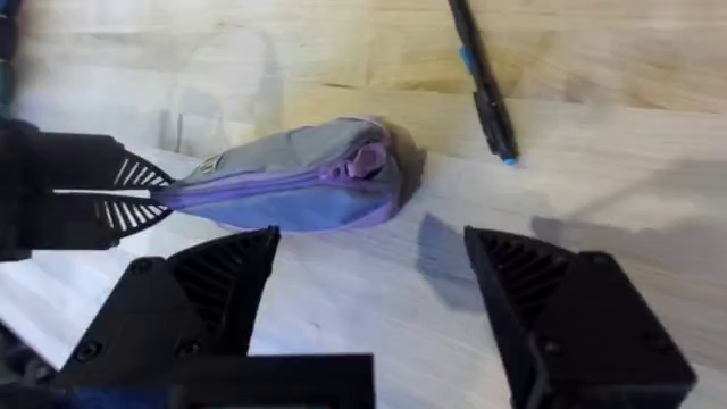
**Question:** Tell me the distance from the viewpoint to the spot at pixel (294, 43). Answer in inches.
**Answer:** It's 15.3 in away.

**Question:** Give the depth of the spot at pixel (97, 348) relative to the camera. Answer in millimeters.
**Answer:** 107 mm from the camera.

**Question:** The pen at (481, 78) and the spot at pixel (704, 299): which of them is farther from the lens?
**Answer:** My answer is the pen at (481, 78).

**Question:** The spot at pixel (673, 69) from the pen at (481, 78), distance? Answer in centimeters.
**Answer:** approx 11.0 cm

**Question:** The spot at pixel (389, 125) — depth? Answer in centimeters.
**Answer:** That's 33.5 cm.

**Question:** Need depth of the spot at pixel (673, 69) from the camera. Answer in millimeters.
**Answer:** I'd estimate 241 mm.

